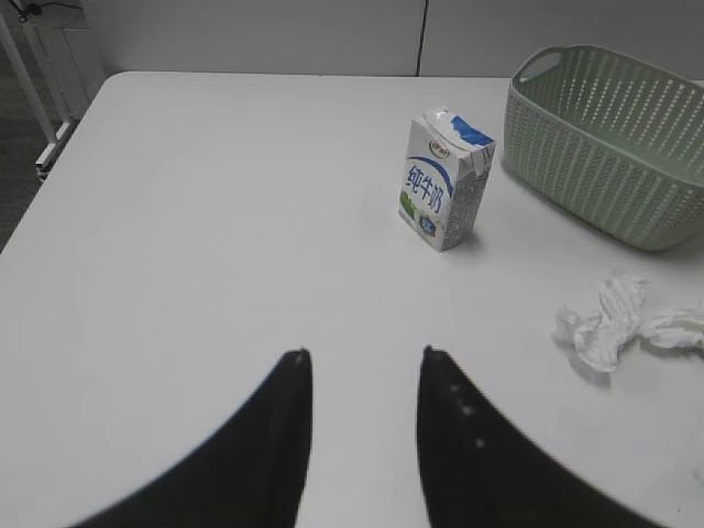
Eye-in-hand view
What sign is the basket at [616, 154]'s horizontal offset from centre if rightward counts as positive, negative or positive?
positive

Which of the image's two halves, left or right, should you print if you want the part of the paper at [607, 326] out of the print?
left

